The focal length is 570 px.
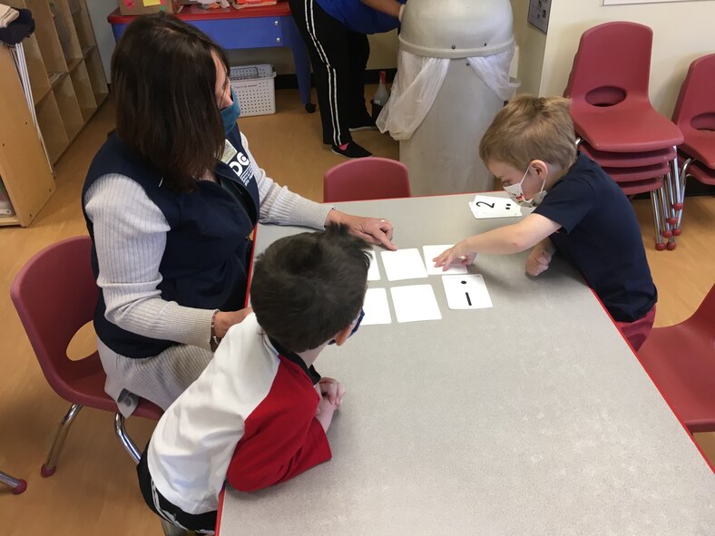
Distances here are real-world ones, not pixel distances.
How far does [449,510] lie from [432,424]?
0.15 m

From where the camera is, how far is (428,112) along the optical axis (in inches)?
98.6

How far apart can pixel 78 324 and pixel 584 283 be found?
1.24 meters

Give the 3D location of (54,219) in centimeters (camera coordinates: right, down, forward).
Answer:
(-153, -24, 290)

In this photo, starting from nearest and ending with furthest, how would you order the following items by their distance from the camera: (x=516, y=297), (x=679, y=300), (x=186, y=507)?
(x=186, y=507)
(x=516, y=297)
(x=679, y=300)

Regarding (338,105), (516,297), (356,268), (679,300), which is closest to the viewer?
(356,268)

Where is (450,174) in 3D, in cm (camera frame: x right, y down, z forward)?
(43, -43, 262)

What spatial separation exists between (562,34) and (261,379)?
233 cm

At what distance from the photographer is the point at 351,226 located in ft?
4.74

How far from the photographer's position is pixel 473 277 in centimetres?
129

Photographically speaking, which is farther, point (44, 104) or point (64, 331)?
point (44, 104)

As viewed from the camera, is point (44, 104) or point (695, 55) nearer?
point (695, 55)

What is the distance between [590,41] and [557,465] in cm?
214

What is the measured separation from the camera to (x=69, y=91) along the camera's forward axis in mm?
3627

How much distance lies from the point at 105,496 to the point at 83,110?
314 centimetres

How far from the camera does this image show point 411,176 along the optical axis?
2742mm

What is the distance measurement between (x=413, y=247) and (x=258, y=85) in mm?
2851

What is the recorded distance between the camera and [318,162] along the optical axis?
3.40 metres

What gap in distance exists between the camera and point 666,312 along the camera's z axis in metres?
2.19

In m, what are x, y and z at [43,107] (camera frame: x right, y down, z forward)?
(-1.84, -0.94, 3.35)

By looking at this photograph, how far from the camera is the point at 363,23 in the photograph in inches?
120

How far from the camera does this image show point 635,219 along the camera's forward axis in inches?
52.3
